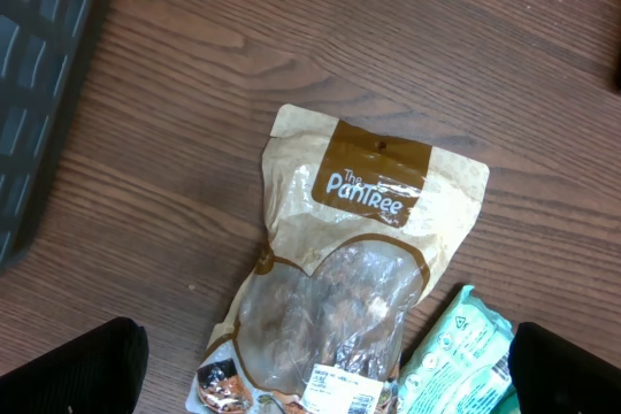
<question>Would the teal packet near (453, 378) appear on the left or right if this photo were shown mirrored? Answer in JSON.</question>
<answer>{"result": "left"}</answer>
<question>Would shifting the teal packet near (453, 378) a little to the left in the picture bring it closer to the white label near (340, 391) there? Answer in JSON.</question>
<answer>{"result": "yes"}</answer>
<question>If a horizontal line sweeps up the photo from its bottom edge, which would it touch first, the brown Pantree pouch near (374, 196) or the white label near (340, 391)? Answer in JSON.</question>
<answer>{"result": "the white label"}</answer>
